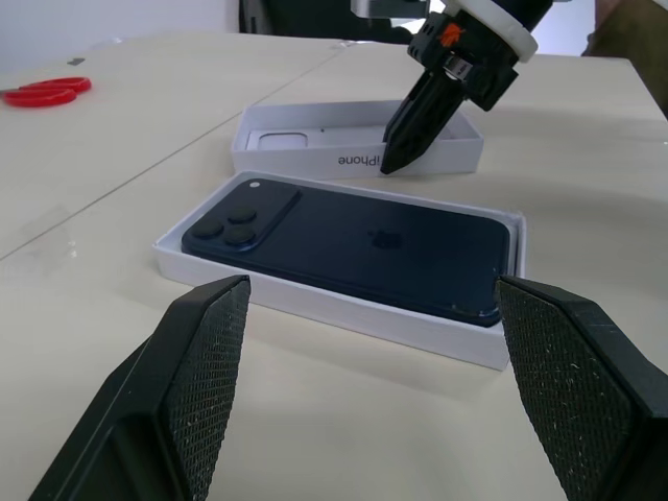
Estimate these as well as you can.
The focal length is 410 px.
[request] What's the as-the-crow-flies distance from the spot at [522, 388] to the white box located at [344, 306]? Answer in centimeters. Number only.
[reply] 9.7
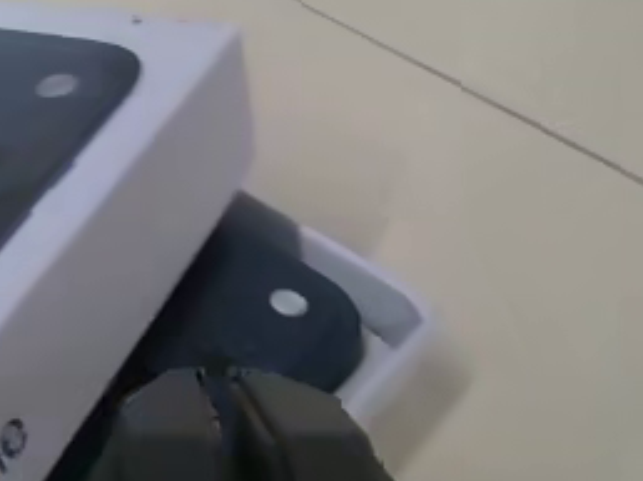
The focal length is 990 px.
[request] What's the as-the-crow-flies distance from the phone located at [280, 290] to the white box located at [407, 340]? Answer in centimeters. Number only.
[reply] 2.7
